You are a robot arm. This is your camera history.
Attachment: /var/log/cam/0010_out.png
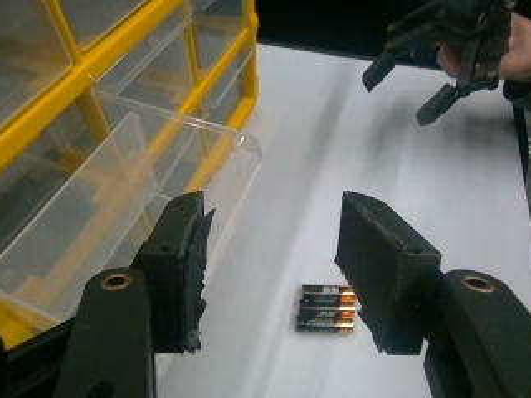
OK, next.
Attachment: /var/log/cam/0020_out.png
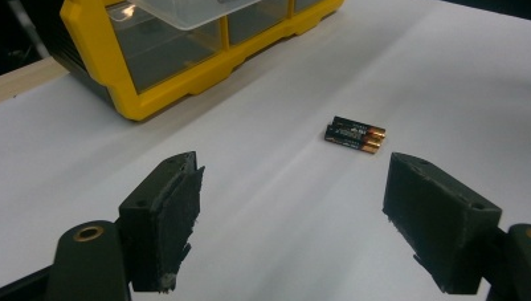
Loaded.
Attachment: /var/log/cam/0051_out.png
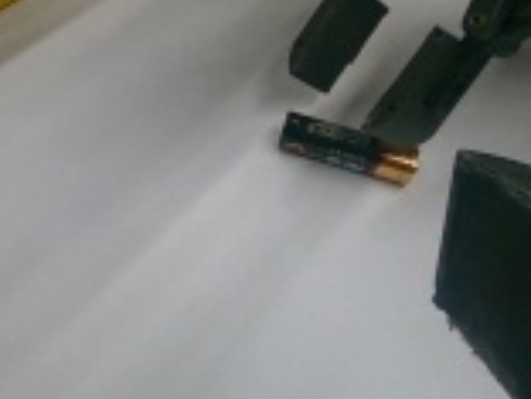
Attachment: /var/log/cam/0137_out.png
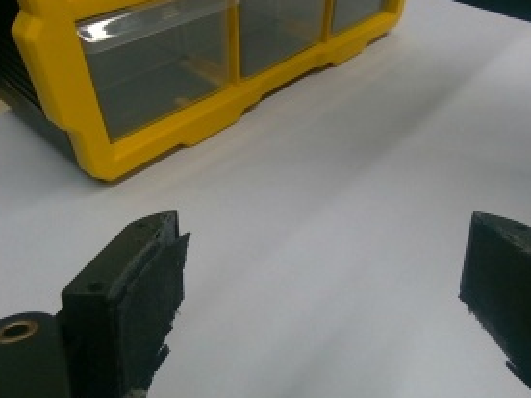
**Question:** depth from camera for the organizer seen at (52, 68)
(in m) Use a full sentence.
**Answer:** The organizer seen at (52, 68) has a depth from the camera of 0.218 metres.

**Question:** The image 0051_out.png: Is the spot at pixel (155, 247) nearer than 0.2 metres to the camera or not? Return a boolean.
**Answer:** False

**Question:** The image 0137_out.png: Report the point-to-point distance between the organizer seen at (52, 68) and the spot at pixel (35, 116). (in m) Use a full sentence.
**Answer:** The organizer seen at (52, 68) and the spot at pixel (35, 116) are 0.089 metres apart.

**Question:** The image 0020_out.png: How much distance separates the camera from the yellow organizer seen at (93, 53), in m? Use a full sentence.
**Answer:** Relative to the camera, the yellow organizer seen at (93, 53) sits at a depth of 0.210 metres.

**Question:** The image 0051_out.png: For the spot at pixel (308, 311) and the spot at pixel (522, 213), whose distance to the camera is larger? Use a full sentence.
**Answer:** Of the pair the spot at pixel (308, 311) and the spot at pixel (522, 213), the one farther out is the spot at pixel (308, 311).

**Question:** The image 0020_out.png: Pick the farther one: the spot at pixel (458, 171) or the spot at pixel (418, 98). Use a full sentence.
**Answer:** Of the spot at pixel (458, 171) and the spot at pixel (418, 98), the more distant from the viewpoint is the spot at pixel (418, 98).

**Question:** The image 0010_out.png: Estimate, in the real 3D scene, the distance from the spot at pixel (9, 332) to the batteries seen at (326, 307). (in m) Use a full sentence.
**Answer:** A string stretched from the spot at pixel (9, 332) to the batteries seen at (326, 307) would measure 0.237 metres.

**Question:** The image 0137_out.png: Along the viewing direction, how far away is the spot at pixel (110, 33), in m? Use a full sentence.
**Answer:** The distance between the camera and the spot at pixel (110, 33) comes out to 0.234 metres.

